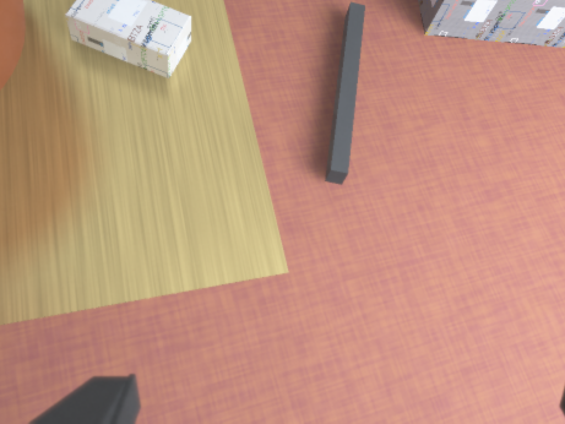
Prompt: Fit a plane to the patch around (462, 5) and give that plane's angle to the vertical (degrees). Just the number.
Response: 0

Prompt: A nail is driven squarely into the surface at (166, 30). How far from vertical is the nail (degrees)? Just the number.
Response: 0

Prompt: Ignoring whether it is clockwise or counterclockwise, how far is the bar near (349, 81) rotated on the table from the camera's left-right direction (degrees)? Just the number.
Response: 82

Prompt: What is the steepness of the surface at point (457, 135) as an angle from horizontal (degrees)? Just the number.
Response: 0

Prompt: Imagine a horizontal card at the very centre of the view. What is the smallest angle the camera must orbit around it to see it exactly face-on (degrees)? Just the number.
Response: 25

